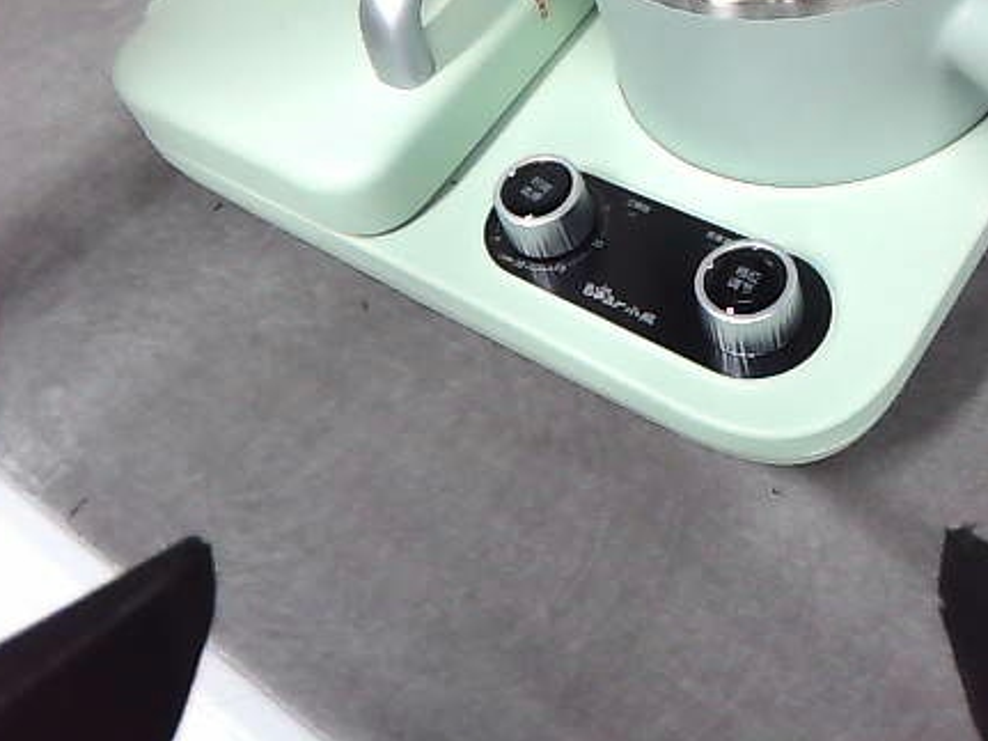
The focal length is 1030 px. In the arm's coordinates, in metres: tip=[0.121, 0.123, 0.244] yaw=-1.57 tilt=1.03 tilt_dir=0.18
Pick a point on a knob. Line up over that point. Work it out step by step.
Knob: pixel (542, 203)
Going straight down, the gripper lands: below the image
Offset right in the image ~ -0.055 m
Offset up in the image ~ 0.200 m
Image right, in the arm's axes = (cos(yaw), sin(yaw)) = (cos(-1.57), sin(-1.57)) = (0.001, -1.000)
Image up, in the arm's axes = (-sin(yaw), cos(yaw)) = (1.000, 0.001)
Move = offset right * image right + offset up * image up = -0.055 * (0.001, -1.000) + 0.200 * (1.000, 0.001) = (0.200, 0.055) m
Target = tip + move = (0.121, 0.123) + (0.200, 0.055) = (0.321, 0.178) m
Distance to move = sqrt(0.200**2 + 0.055**2) = 0.207 m
Lined up already (within 0.02 m)? 0.207 >= 0.02, so no
